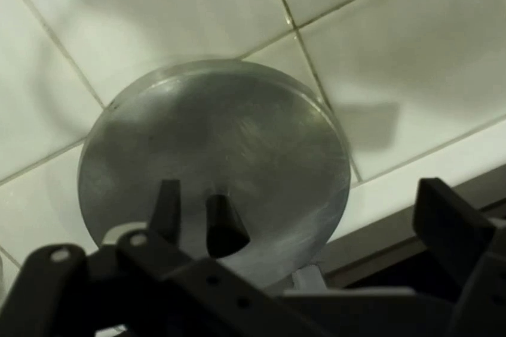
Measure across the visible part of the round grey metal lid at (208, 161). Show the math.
Physical size ≈ 14.4 cm
Endpoints: (91, 130), (346, 198)
Size in the image = √((346 - 91)² + (198 - 130)²) = 264 px
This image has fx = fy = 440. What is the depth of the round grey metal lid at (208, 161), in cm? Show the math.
Distance = focal length · physical size / size in the image = 440 · 14.4 / 264 = 24.0 cm
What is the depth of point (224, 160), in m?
0.228
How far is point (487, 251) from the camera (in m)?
0.103
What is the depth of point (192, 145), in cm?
22.4
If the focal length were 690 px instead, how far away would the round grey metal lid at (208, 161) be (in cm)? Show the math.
Distance = focal length · physical size / size in the image = 690 · 14.4 / 264 = 37.6 cm
